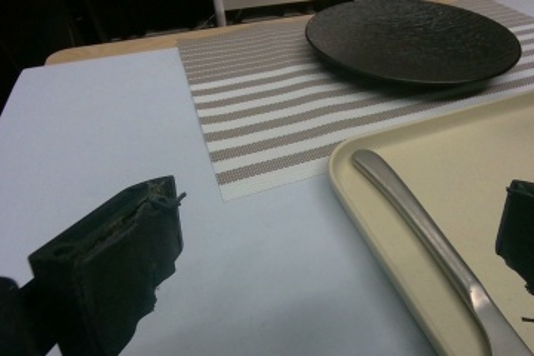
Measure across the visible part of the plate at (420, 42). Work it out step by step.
Actual size ≈ 20.1 cm
Opposite edges: (306, 28), (519, 55)
Apparent size = √((519 − 306)² + (55 − 28)²) = 215 px
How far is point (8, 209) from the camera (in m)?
0.191
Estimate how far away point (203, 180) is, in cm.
20.8
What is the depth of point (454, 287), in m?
0.154
